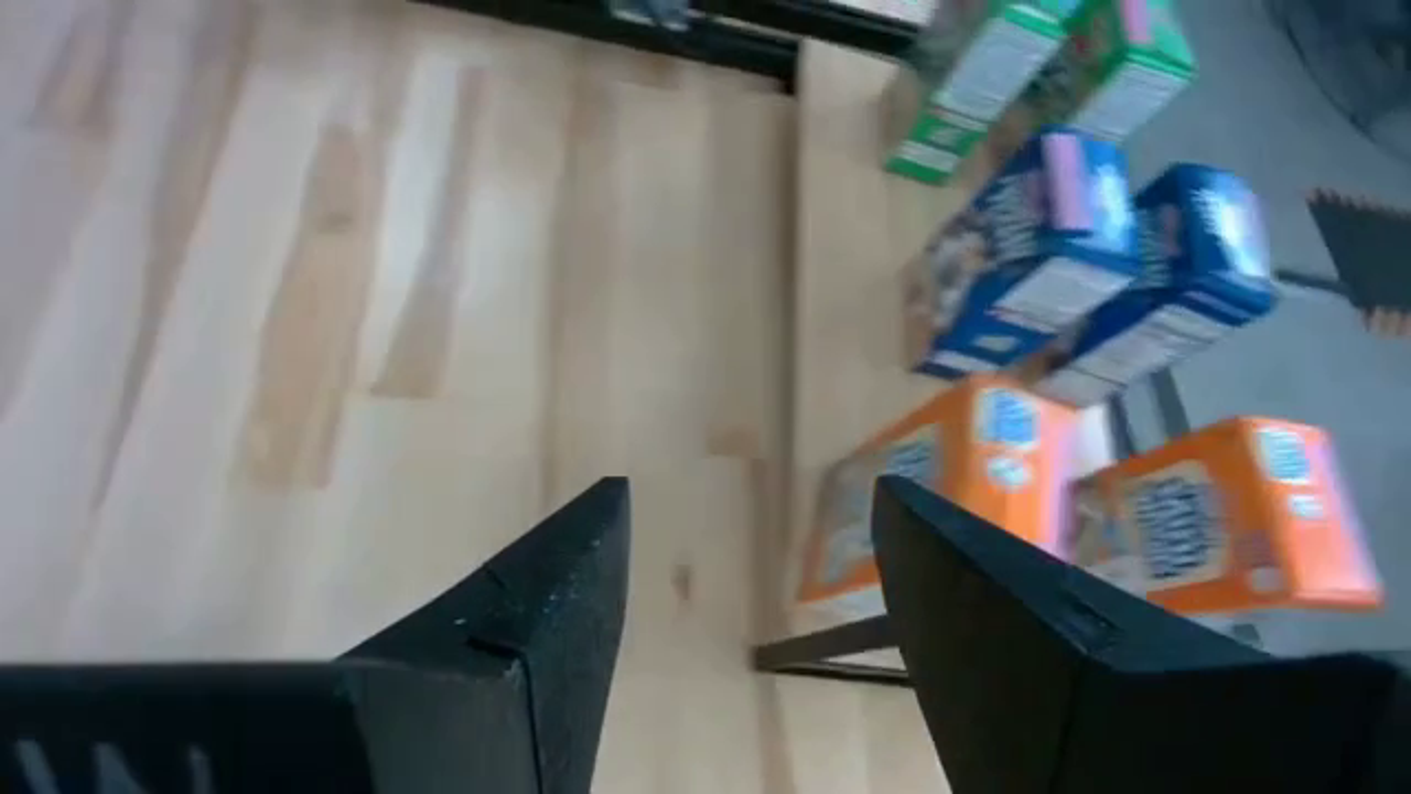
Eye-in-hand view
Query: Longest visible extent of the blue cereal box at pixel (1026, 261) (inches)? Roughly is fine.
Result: 5
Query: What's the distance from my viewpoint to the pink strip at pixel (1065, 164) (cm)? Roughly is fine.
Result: 31
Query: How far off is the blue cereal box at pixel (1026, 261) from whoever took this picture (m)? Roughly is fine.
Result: 0.31
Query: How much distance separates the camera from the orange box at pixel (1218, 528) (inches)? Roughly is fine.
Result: 11
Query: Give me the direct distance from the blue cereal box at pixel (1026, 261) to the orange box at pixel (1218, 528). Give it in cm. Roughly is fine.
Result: 13
